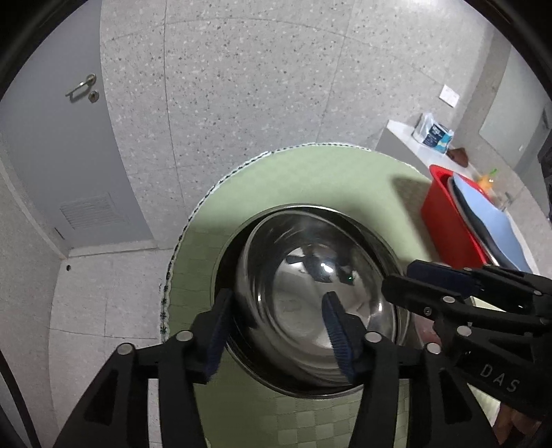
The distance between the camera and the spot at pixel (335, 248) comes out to 180 mm.
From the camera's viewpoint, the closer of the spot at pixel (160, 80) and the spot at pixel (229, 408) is the spot at pixel (229, 408).
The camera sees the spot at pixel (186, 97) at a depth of 646 mm.
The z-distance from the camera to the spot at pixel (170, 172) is 911 mm.
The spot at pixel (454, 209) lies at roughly 229 mm from the camera.
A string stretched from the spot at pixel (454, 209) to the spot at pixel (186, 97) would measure 885 mm.
